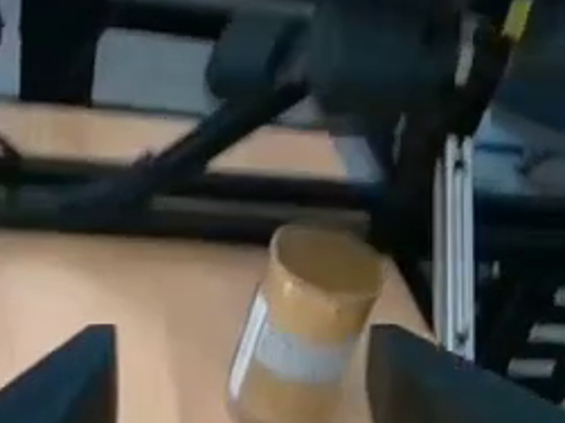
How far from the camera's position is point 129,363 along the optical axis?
1.381 feet

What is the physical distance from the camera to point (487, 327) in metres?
0.623

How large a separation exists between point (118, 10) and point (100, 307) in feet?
1.370

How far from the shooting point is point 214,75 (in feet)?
1.306

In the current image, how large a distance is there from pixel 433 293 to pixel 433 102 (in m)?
0.231

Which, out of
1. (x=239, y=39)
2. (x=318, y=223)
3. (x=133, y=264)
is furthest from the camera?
(x=318, y=223)

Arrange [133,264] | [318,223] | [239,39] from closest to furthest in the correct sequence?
1. [239,39]
2. [133,264]
3. [318,223]

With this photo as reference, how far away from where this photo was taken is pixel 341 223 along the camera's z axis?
58.3 centimetres

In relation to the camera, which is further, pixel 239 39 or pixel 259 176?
pixel 259 176

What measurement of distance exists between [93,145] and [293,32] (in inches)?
9.86

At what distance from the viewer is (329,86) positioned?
339 mm

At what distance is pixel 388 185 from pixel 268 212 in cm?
9.0

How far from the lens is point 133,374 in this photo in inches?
16.36

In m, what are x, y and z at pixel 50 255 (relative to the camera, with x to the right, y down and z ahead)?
(-0.158, 0.030, 0.477)

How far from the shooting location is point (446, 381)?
3.39 inches

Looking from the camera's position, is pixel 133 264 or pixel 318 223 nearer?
pixel 133 264

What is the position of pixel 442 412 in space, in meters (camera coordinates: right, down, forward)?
(0.017, 0.022, 0.082)

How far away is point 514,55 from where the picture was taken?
1.158 ft

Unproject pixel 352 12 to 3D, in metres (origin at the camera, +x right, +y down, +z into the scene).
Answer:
(0.029, -0.088, 0.335)

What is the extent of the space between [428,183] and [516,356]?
0.198 metres

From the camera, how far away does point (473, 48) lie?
1.156 feet

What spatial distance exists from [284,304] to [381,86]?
111 mm
